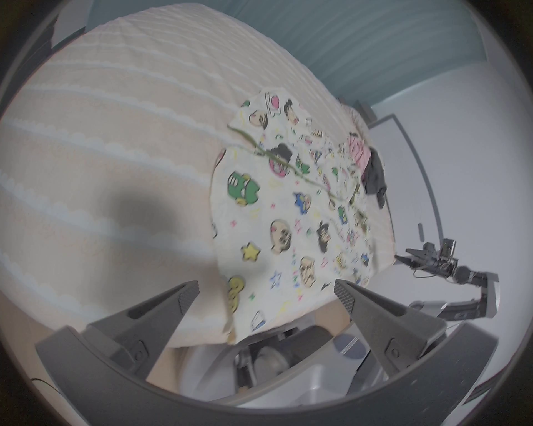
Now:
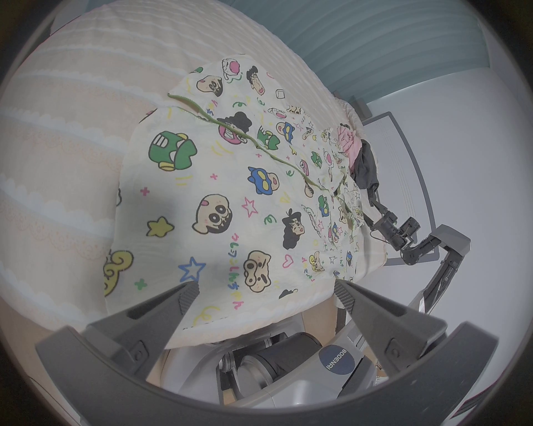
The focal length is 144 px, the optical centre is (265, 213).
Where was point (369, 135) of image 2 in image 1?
[375, 138]
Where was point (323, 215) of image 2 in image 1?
[343, 223]
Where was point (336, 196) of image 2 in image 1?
[351, 205]
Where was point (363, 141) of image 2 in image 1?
[371, 150]
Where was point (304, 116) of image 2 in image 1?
[325, 138]
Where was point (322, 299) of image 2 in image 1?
hidden
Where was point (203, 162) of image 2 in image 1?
[265, 195]
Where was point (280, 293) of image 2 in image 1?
[321, 286]
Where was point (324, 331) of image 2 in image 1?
[340, 329]
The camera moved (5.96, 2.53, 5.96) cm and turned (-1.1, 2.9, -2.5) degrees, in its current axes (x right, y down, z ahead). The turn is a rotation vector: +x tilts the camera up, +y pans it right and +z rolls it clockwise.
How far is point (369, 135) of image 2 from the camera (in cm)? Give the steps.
In image 1: (375, 138)
Lens distortion: too large to triangulate
Depth by eye ~ 121.5 cm
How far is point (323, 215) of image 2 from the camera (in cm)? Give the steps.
In image 1: (343, 223)
Lens distortion: too large to triangulate
Depth by eye ~ 30.1 cm
